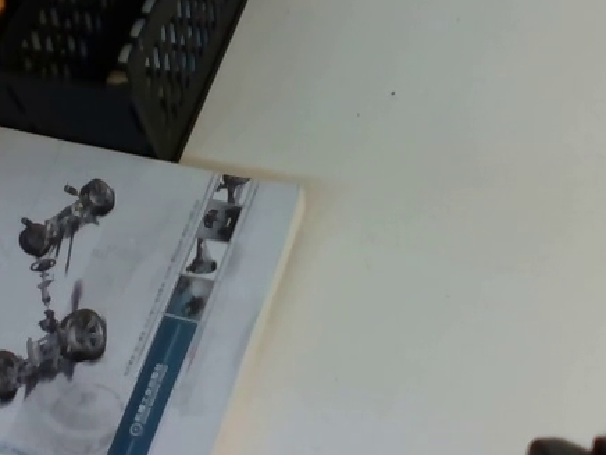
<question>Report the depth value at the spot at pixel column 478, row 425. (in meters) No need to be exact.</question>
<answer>0.44 meters or so.</answer>
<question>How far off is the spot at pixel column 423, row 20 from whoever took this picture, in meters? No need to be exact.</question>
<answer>0.59 meters.</answer>
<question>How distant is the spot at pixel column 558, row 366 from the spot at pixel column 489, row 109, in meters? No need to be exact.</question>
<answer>0.17 meters or so.</answer>
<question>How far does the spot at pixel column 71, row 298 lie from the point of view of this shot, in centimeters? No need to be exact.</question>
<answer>Depth: 47 centimeters.</answer>
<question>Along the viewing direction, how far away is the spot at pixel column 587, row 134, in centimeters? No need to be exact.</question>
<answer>I'd estimate 53 centimeters.</answer>
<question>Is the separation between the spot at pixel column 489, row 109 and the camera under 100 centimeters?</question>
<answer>Yes</answer>
